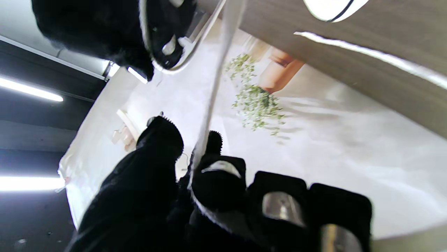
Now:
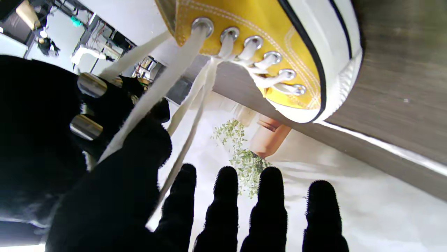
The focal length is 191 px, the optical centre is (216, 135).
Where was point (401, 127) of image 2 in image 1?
[424, 29]
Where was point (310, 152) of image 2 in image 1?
[318, 87]
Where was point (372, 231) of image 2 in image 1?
[362, 157]
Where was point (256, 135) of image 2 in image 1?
[266, 70]
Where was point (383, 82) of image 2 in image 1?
out of view
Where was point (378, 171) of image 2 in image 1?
[381, 106]
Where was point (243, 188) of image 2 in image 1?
[247, 121]
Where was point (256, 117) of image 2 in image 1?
[268, 52]
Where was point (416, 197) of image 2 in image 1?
[410, 129]
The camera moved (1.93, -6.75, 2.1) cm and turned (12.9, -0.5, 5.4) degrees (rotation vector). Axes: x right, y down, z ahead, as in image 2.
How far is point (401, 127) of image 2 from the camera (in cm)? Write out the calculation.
Same point in image 1: (424, 29)
Lens distortion: too large to triangulate
Depth ≈ 16.8 cm
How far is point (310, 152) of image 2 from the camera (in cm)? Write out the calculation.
Same point in image 1: (318, 87)
Lens distortion: small
Corrected for the turn = (318, 87) rotated by (-12.9, 0.5, -5.4) degrees = (314, 122)
Disparity in y = 122 - 152 = -30 px
Pixels from centre = 122 - 135 = -13 px
Depth = (focal length × move down - pixels from centre × move ahead) / disparity = (191 × (-6.75) - (-13) × 2.1) / (-30) = (-1289.25 - (-27.3)) / (-30) = -1261.95 / (-30) = 42.1 cm
